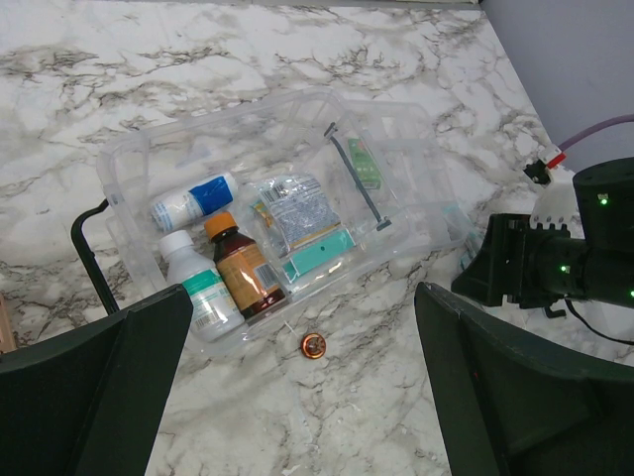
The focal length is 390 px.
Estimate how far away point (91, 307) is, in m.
0.333
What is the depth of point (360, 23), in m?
0.575
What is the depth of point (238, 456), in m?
0.343
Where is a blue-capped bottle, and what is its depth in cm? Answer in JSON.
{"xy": [193, 201], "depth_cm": 36.1}
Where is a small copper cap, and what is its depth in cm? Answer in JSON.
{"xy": [313, 344], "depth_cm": 39.5}
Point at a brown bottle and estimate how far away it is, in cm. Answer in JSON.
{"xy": [243, 268], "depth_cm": 34.9}
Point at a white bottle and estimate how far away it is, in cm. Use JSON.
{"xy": [197, 288], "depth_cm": 32.6}
